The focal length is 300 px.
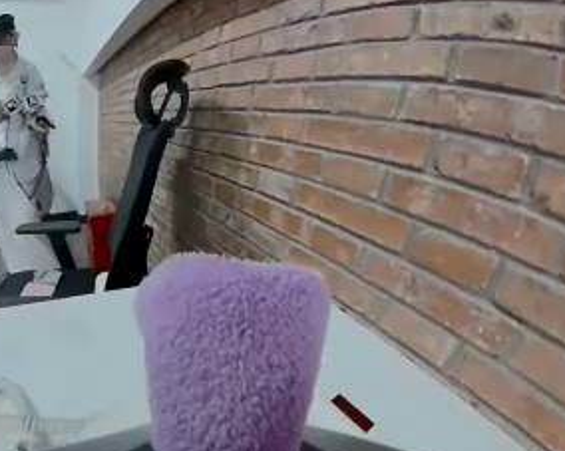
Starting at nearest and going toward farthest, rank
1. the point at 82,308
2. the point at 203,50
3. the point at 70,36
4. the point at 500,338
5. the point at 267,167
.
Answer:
1. the point at 500,338
2. the point at 82,308
3. the point at 267,167
4. the point at 203,50
5. the point at 70,36

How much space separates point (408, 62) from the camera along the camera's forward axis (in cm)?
40.0

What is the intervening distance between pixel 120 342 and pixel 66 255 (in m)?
0.92

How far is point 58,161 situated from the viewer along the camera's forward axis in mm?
2408

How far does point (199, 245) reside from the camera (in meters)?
0.91

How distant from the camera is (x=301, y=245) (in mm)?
575

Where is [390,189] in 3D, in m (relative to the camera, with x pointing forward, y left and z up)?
(0.436, -0.156, 0.053)

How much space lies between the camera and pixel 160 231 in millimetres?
1197

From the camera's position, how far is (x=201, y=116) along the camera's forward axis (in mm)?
856

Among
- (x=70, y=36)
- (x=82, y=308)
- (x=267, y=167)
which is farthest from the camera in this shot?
(x=70, y=36)

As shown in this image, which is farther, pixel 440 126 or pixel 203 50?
pixel 203 50

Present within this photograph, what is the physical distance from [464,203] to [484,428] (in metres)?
0.28

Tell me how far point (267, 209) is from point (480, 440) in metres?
0.54

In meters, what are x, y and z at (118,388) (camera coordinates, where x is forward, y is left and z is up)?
(0.253, 0.168, -0.169)

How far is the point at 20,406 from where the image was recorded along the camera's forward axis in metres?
0.18

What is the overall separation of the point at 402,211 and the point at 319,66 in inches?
11.58

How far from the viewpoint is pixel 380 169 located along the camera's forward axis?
1.463 feet

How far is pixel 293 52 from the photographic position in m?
0.56

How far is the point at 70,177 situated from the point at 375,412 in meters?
3.19

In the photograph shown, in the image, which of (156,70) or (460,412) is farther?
(156,70)

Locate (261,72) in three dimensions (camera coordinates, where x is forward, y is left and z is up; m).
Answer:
(0.637, 0.038, 0.337)

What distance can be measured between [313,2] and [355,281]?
506mm

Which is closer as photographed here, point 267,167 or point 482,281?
point 482,281
